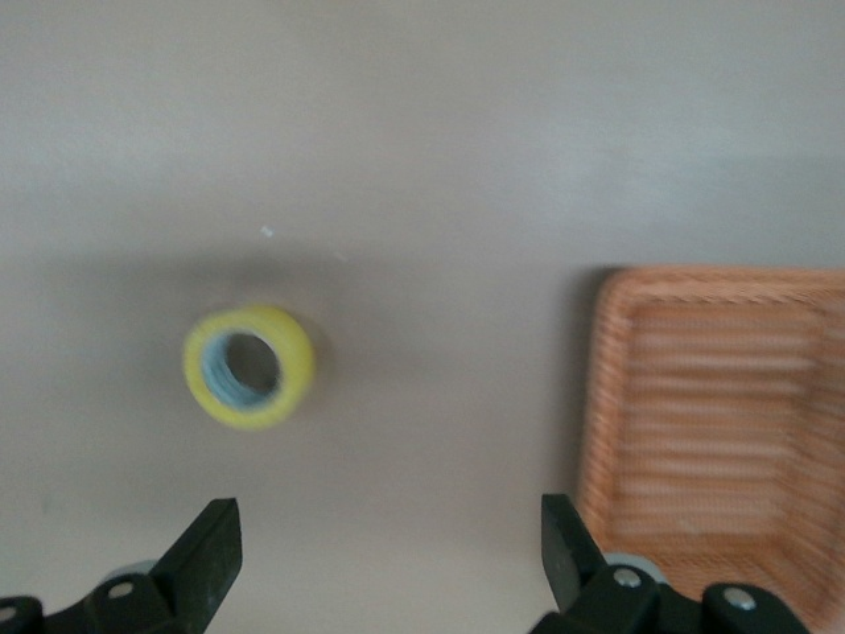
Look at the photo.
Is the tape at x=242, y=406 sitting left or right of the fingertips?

Left

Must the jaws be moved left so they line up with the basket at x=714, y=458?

Nope

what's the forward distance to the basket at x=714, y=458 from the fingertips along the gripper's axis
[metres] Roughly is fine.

~0.31 metres

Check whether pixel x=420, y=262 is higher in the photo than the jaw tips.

Yep

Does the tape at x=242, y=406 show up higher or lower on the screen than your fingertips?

Higher

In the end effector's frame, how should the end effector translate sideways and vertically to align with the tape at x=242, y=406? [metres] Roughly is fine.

Left by 0.16 metres; down by 0.06 metres

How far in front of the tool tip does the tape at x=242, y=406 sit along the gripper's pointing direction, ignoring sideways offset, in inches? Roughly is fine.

~12 inches

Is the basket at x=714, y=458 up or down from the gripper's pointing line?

Down

